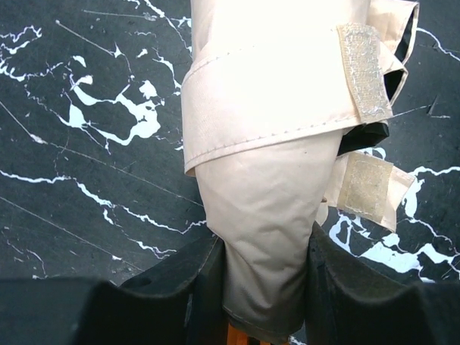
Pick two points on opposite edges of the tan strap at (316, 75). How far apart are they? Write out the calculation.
Actual span ≈ 7.5 cm
Edge pixels: (182, 113), (394, 54)
Span in pixels = √((394 - 182)² + (113 - 54)²) = 220 px
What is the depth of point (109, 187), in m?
0.148
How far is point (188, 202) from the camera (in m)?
0.152
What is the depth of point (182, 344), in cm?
6.6
